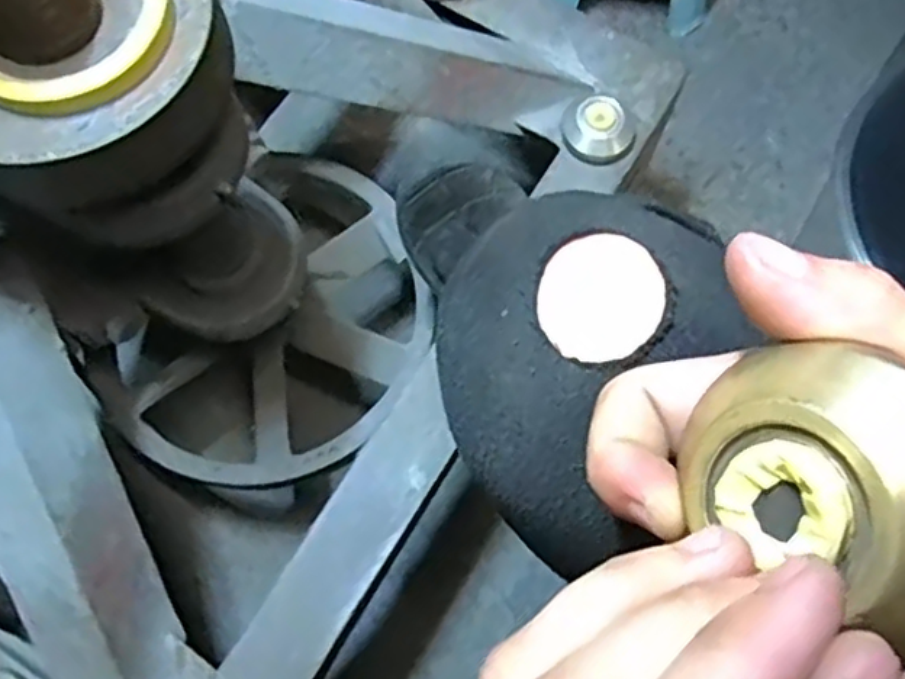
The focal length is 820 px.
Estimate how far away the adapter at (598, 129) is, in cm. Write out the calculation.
Edge pixels: (560, 128), (635, 128)
Actual size ~ 6.3 cm
Size in pixels = 635 - 560 = 75 px
Distance = focal length * actual size / size in pixels = 820 * 6.3 / 75 = 68.9 cm
